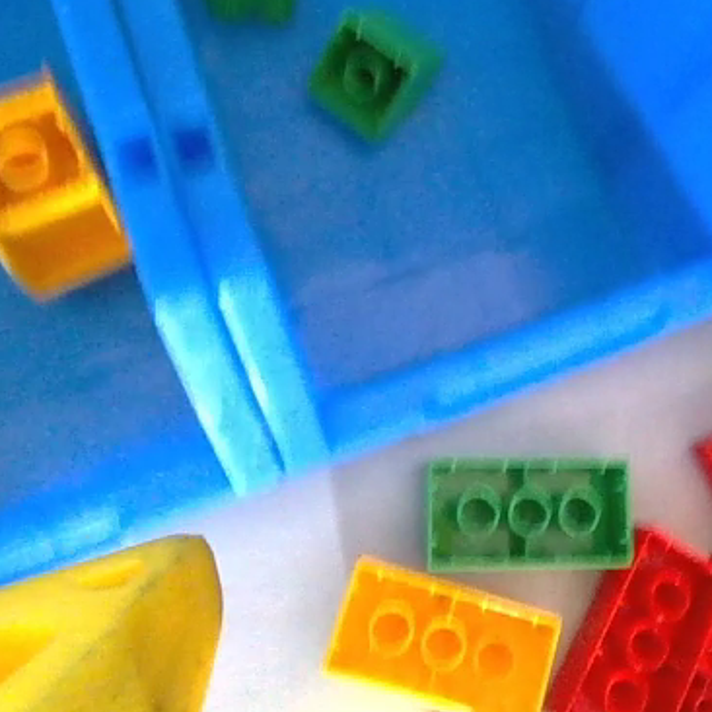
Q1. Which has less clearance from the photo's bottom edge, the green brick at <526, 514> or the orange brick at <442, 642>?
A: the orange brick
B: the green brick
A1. A: the orange brick

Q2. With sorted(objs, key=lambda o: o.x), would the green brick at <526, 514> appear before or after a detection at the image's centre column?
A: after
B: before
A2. A: after

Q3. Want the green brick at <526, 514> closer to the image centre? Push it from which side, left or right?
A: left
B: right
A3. B: right

